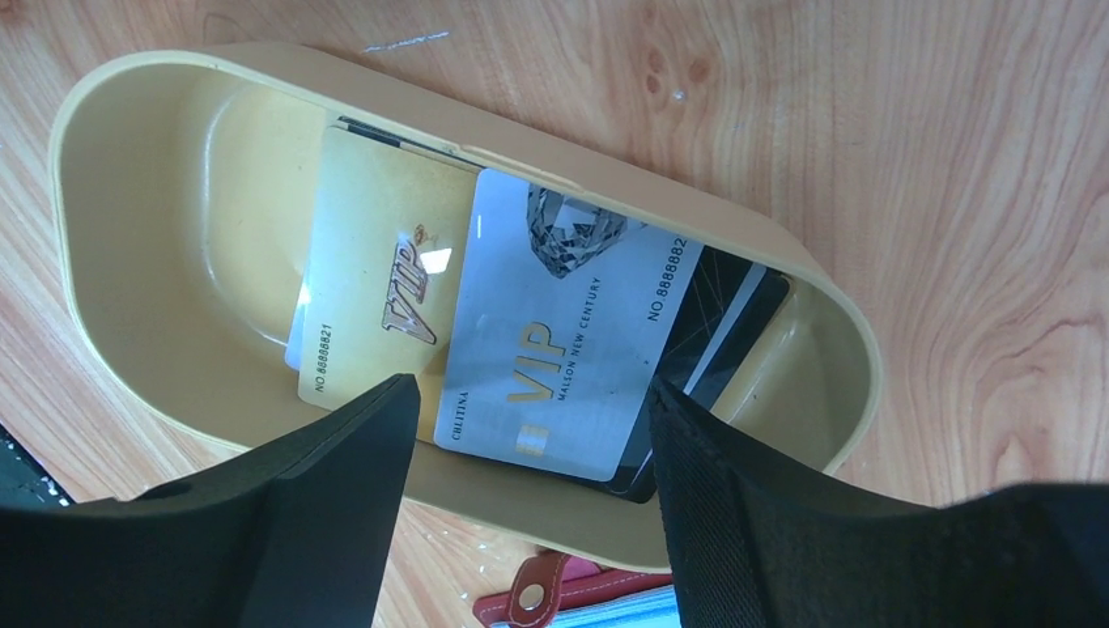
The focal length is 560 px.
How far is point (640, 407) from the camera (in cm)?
15.5
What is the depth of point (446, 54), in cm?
14.0
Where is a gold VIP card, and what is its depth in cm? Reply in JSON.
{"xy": [394, 195], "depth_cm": 13.6}
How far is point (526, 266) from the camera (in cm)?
13.6
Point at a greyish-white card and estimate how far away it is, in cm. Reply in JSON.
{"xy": [576, 274], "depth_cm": 13.6}
